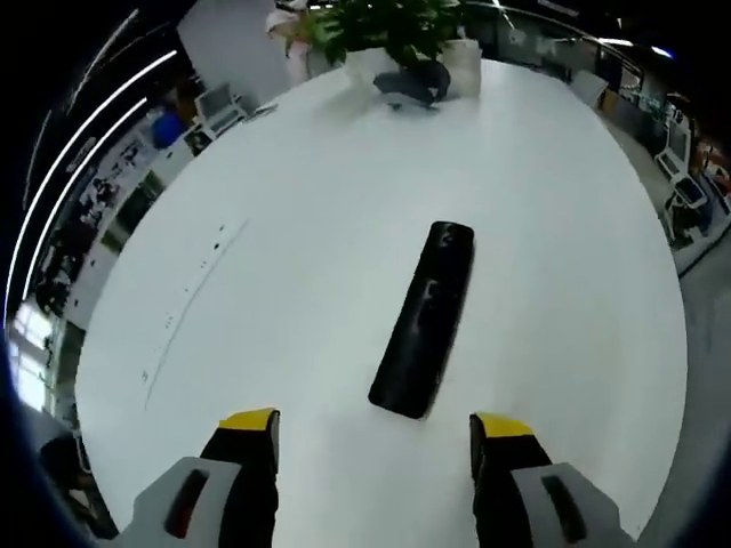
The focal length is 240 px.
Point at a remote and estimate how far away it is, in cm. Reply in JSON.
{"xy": [425, 319], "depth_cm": 16.0}
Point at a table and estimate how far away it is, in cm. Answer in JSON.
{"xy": [286, 206], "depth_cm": 26.7}
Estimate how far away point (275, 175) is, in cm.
31.1
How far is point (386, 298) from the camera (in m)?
0.19
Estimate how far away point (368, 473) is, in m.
0.13
